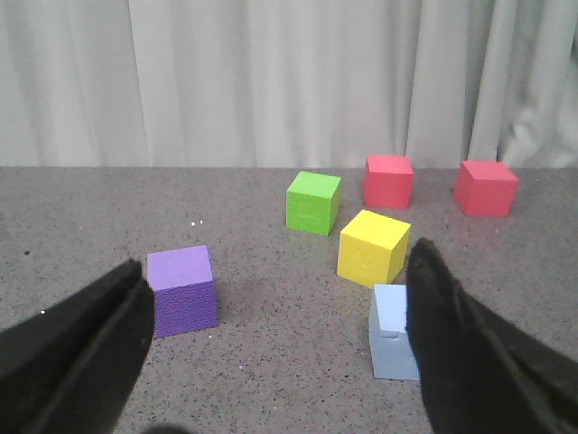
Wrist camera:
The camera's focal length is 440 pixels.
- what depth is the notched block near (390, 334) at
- 14.7 in
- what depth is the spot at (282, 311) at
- 18.4 in
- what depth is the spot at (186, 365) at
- 16.1 in
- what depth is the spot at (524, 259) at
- 21.7 in
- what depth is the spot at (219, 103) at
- 28.3 in
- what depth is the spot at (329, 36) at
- 26.4 in
